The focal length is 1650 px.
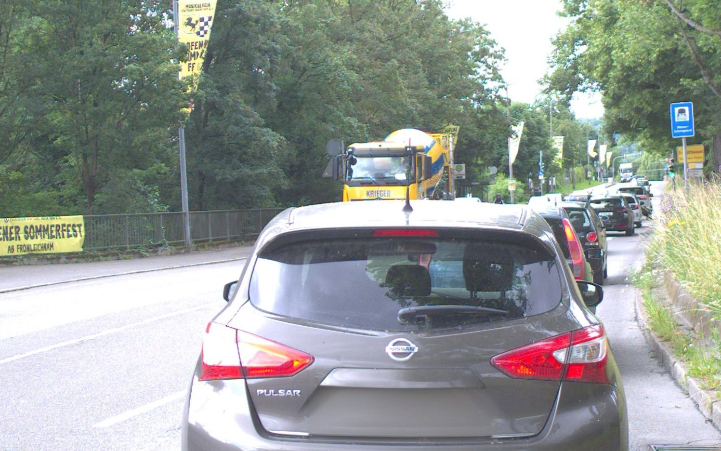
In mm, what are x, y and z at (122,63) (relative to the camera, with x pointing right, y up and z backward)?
(-6534, 4426, -45348)

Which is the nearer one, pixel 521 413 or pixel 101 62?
pixel 521 413

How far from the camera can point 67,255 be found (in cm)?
4168

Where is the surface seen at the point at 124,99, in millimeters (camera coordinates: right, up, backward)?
(-6511, 3437, -45553)

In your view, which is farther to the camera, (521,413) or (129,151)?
(129,151)

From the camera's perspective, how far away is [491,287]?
618 centimetres

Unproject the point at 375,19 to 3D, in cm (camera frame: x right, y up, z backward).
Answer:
(68, 942, -7624)

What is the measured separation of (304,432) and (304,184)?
59.7m

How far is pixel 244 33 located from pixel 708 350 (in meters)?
42.3

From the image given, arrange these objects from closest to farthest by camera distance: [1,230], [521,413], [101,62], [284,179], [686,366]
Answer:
[521,413], [686,366], [1,230], [101,62], [284,179]

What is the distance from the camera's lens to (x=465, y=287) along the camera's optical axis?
241 inches

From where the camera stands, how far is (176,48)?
45.1m

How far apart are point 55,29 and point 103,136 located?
10.8 ft

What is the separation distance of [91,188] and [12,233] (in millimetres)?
7709

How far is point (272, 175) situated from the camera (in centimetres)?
5518

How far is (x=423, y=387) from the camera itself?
5949 mm

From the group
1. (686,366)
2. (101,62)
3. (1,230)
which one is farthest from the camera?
(101,62)

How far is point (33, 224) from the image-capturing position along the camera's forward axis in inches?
1607

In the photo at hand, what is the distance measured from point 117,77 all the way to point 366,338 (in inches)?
1589

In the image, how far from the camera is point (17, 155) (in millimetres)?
45158

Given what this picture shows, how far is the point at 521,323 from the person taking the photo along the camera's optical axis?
621 centimetres

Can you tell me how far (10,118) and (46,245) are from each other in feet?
19.0

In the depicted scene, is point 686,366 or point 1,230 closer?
point 686,366
